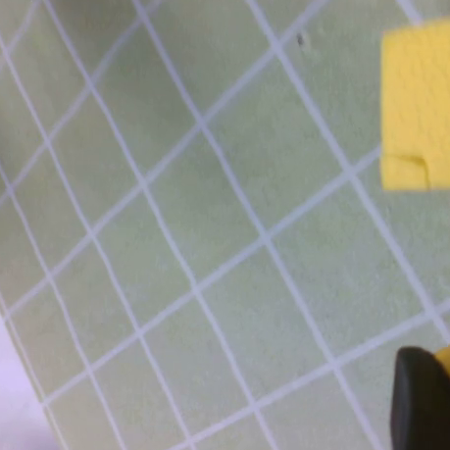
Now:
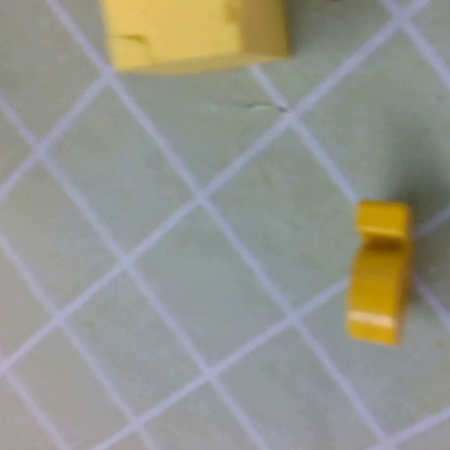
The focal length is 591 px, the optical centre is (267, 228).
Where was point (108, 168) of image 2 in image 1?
[333, 265]
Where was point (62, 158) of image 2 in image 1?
[287, 248]
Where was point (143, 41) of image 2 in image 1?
[423, 163]
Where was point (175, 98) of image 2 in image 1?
[421, 206]
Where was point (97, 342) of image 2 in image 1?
[293, 440]
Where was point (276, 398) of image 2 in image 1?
out of view
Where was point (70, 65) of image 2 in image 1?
[311, 160]
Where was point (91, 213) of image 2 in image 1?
[308, 307]
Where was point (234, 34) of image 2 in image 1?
out of view
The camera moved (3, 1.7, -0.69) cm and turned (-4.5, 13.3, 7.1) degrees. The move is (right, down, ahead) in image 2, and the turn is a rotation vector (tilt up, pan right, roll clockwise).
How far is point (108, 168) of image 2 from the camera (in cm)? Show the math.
Same point in image 1: (333, 265)
Lens distortion: small
Without the rotation = (333, 265) rotated by (4.5, -13.3, -7.1) degrees = (197, 219)
Disparity in x = 197 - 108 = 89 px
Pixels from centre = 197 - 267 = -70 px
Depth = (focal length * move right - pixels from centre * move ahead) / disparity = (591 * 3 - (-70) * (-0.69)) / 89 = (1773 - 48.3) / 89 = 1724.7 / 89 = 19.4 cm
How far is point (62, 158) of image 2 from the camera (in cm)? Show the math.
Same point in image 1: (287, 248)
Lens distortion: small
Without the rotation = (287, 248) rotated by (4.5, -13.3, -7.1) degrees = (148, 207)
Disparity in x = 148 - 62 = 86 px
Pixels from centre = 148 - 267 = -119 px
Depth = (focal length * move right - pixels from centre * move ahead) / disparity = (591 * 3 - (-119) * (-0.69)) / 86 = (1773 - 82.11) / 86 = 1690.89 / 86 = 19.7 cm
